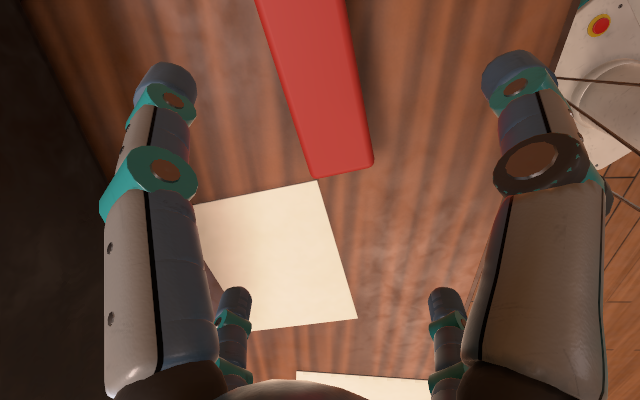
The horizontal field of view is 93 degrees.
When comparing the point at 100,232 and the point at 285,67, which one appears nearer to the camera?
the point at 285,67

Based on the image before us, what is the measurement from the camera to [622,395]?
83.93 inches

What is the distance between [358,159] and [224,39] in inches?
6.82

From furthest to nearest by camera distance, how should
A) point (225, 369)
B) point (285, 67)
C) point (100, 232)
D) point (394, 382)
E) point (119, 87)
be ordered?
point (394, 382) > point (100, 232) > point (119, 87) > point (285, 67) > point (225, 369)

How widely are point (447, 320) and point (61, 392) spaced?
1.240 feet

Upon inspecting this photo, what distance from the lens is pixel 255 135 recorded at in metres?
0.347

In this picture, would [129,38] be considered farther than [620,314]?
No

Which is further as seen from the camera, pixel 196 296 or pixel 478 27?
pixel 478 27

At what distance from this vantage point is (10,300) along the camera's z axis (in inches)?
10.02

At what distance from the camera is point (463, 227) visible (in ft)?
1.343

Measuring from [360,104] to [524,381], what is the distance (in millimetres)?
265

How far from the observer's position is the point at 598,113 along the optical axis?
0.733 meters

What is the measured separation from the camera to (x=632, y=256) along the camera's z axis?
4.665ft

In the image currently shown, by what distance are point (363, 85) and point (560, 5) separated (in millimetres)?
181

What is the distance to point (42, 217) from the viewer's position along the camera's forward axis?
283mm

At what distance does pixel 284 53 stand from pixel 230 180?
0.586 feet

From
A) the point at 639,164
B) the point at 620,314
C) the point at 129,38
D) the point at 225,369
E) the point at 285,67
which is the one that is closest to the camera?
the point at 225,369

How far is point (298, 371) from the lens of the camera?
24.72 inches

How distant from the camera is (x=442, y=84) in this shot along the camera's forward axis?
0.309 meters

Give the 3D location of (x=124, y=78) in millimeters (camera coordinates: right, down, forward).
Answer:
(-203, -126, 317)

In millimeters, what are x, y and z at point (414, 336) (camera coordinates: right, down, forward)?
(170, 245, 550)

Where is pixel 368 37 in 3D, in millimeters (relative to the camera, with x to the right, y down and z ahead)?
(46, -153, 288)

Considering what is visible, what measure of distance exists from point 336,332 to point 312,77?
45.0 centimetres
